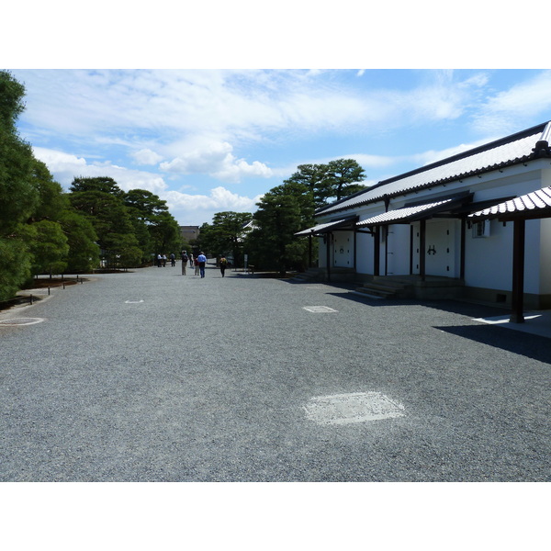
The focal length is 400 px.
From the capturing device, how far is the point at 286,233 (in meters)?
23.4

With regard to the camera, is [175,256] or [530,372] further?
[175,256]

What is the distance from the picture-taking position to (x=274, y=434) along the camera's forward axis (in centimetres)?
343

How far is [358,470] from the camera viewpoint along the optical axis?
2863 mm

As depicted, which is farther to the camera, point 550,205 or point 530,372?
point 550,205

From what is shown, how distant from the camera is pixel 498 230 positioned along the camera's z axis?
37.1 feet

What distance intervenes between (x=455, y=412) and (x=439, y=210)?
30.1 ft

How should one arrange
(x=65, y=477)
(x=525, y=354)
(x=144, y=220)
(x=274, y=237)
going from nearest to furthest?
(x=65, y=477)
(x=525, y=354)
(x=274, y=237)
(x=144, y=220)

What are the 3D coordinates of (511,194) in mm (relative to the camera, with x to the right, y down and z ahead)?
(6344, -2189, 10867)

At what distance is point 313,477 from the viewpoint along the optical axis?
9.12ft

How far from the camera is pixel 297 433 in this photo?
11.3ft

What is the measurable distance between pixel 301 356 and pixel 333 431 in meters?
2.45

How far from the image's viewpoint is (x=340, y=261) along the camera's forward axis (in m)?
23.6

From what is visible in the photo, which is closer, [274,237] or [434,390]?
[434,390]

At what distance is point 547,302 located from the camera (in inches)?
390

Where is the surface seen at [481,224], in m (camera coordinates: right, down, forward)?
(6.09, -1.51, 11.92)

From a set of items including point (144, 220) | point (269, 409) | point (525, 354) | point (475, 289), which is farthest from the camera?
point (144, 220)

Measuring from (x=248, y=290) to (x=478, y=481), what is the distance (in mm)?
13417

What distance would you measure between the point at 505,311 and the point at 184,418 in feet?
29.4

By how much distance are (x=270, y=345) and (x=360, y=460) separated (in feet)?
12.2

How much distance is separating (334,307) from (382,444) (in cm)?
791

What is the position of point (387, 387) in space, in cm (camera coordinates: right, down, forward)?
(127, 127, 457)

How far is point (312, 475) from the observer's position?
2.81m
